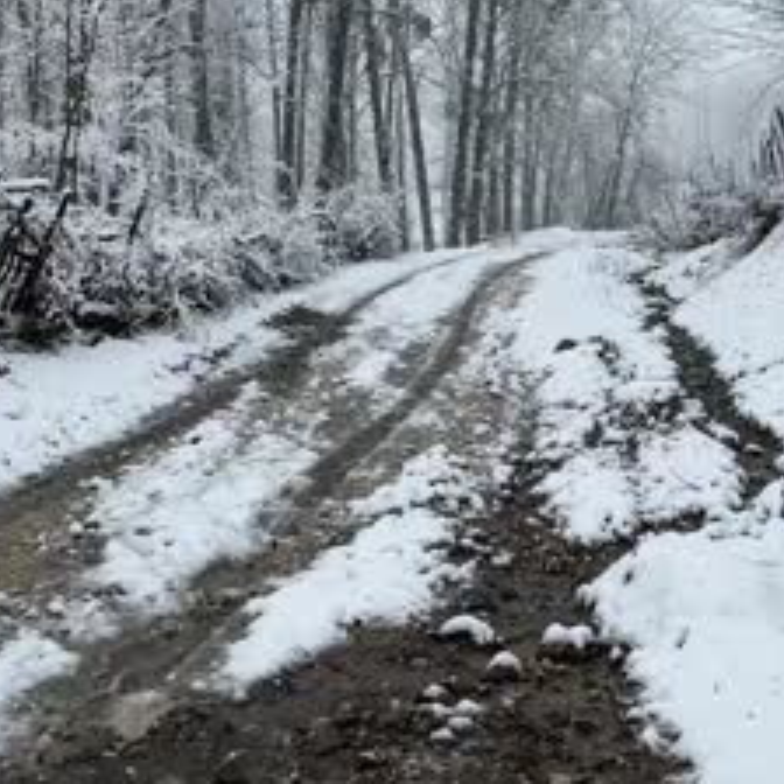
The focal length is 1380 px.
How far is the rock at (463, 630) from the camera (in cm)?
690.2
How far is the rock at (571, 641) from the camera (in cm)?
669.7
